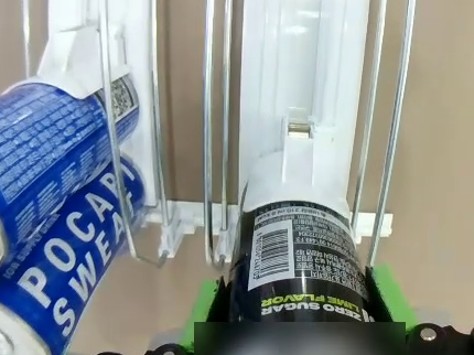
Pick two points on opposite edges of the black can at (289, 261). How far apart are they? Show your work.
Real size ≈ 4.3 cm
Endpoints: (236, 261), (357, 261)
Apparent size = 357 − 236 = 121 px
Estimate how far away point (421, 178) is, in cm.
24.1
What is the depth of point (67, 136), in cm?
13.4
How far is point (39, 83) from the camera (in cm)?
14.0
